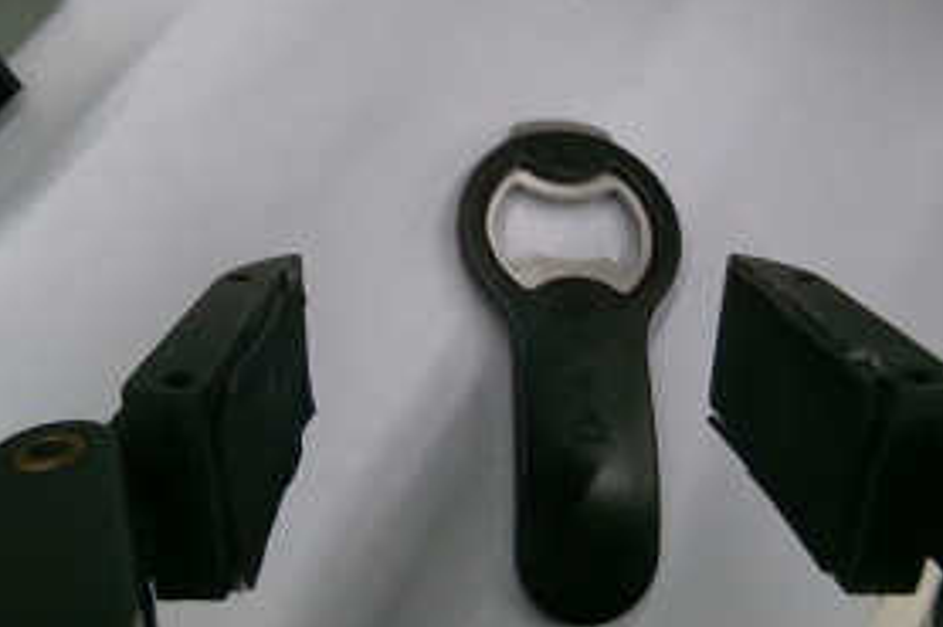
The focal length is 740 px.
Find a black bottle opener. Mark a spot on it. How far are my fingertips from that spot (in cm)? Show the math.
Where the fingertips would meet: at (533, 325), depth ≈ 11.2 cm
Black bottle opener: at (581, 303), depth ≈ 14.6 cm
Forward = object depth - fingertip depth = 14.6 - 11.2 = 3.4 cm
Right of the fingertips ≈ 1.3 cm
Down from the fingertips ≈ -0.4 cm
Distance = sqrt(forward^2 + right^2 + down^2) = sqrt(3.4^2 + 1.3^2 + (-0.4)^2) = 3.7 cm
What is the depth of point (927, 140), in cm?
17.9
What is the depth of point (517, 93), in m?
0.166
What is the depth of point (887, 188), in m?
0.173
